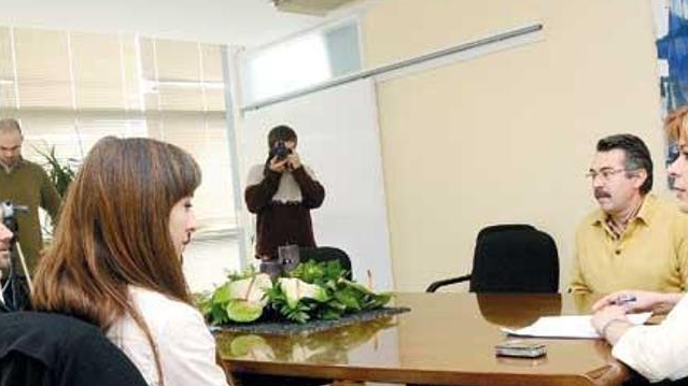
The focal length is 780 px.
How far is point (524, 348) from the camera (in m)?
1.541
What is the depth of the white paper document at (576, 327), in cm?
178.4
